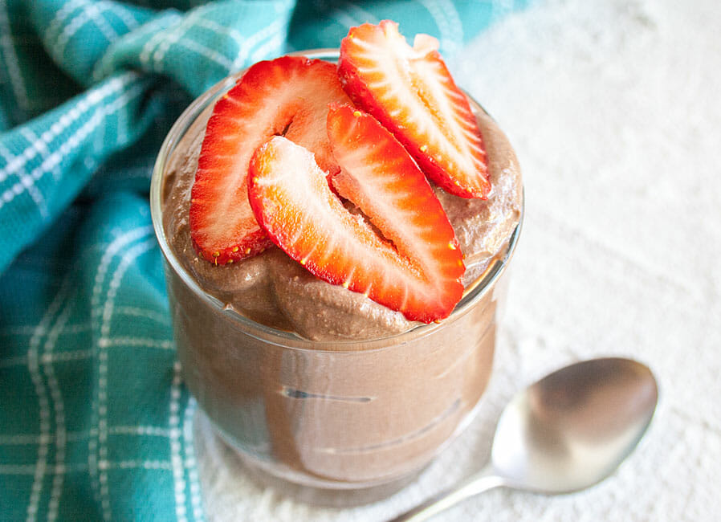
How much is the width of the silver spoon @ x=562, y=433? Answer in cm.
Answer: around 2.9 cm
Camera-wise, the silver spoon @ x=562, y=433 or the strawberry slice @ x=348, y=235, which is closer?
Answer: the strawberry slice
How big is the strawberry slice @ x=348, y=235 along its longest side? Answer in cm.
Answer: around 4.7 cm
